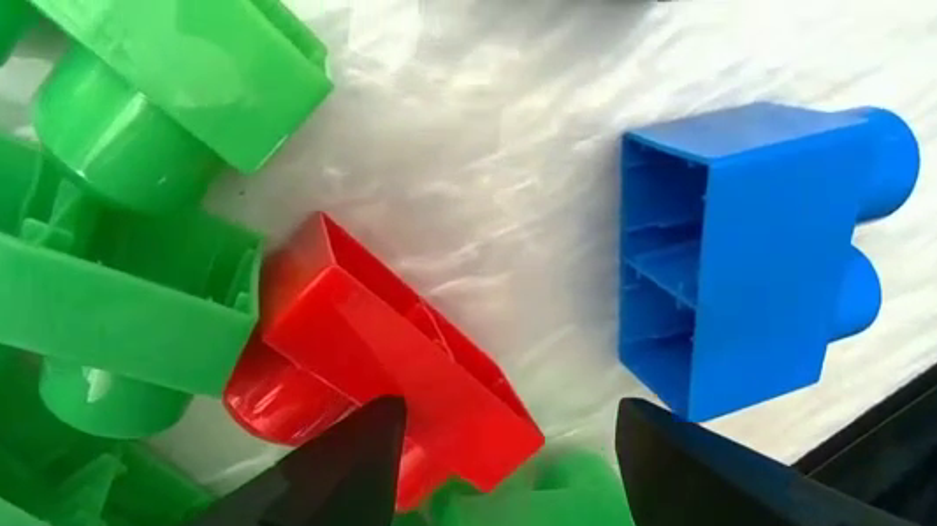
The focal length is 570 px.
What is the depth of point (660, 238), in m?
0.134
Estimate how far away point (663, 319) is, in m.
0.145
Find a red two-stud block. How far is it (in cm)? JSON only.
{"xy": [352, 343], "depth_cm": 10.0}
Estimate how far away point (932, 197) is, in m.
0.153
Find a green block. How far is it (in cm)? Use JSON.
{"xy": [188, 81], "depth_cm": 7.2}
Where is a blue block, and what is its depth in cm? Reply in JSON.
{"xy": [758, 178], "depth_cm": 10.3}
